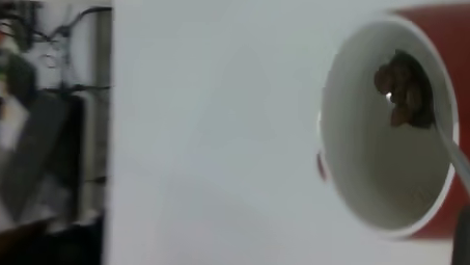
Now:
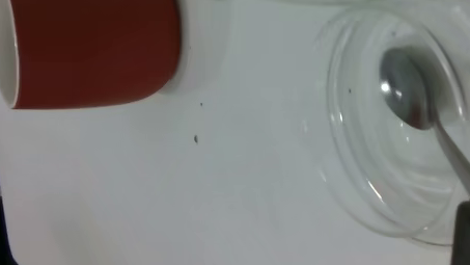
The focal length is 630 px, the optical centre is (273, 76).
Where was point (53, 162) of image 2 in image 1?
[221, 235]
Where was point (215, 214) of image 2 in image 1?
out of view
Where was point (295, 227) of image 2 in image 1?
out of view
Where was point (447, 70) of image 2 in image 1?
out of view
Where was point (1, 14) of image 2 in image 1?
[350, 88]
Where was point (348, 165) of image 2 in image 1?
out of view
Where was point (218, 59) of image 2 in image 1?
out of view
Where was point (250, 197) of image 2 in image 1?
out of view
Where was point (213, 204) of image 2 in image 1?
out of view
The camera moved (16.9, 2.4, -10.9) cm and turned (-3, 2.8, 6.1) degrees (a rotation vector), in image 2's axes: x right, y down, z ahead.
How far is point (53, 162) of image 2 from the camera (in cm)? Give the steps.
In image 1: (221, 235)
Lens distortion: small
With the camera's turn undone = (221, 235) rotated by (3, -2.8, -6.1) degrees = (206, 207)
Parallax in x = 206 - 53 = 153 px
Pixels from centre = 206 - 273 = -67 px
Depth = (focal length * move right - pixels from centre * move ahead) / parallax = (630 * 16.9 - (-67) * (-10.9)) / 153 = (10647 - 730.3) / 153 = 9916.7 / 153 = 64.8 cm
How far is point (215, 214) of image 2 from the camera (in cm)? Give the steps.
In image 1: out of view, so can't triangulate
Depth ≈ 35.8 cm
